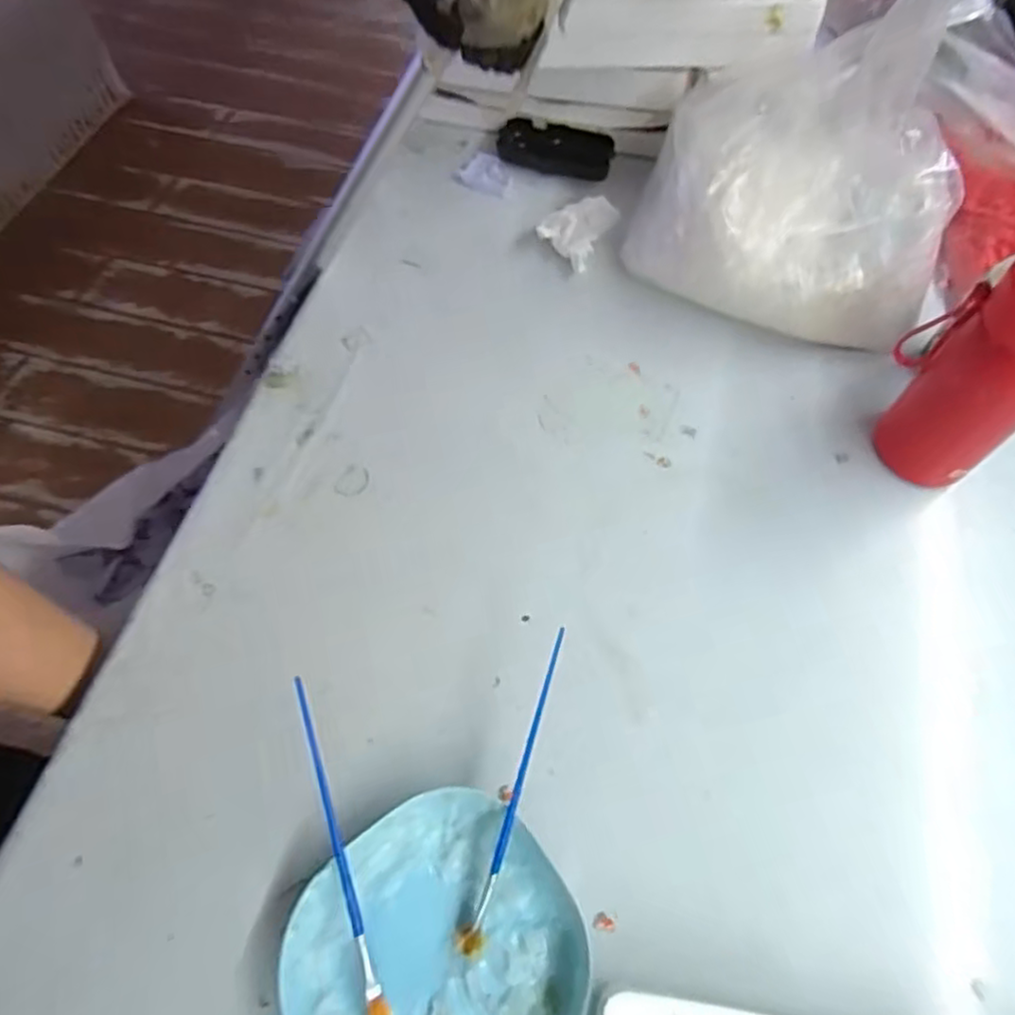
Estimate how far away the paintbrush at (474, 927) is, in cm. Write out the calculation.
Edges: (564, 638), (461, 953)
True span parallel to the image plane ~ 17.4 cm
Apparent span = sqrt((564 - 461)**2 + (953 - 638)**2) = 331 px
Focal length ~ 680 px
Depth = focal length * true span / apparent span = 680 * 17.4 / 331 = 35.7 cm
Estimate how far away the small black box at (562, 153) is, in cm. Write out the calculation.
Edges: (496, 139), (611, 160)
True span parallel to the image plane ~ 11.7 cm
Apparent span = sqrt((611 - 496)**2 + (160 - 139)**2) = 117 px
Depth = focal length * true span / apparent span = 680 * 11.7 / 117 = 68.0 cm
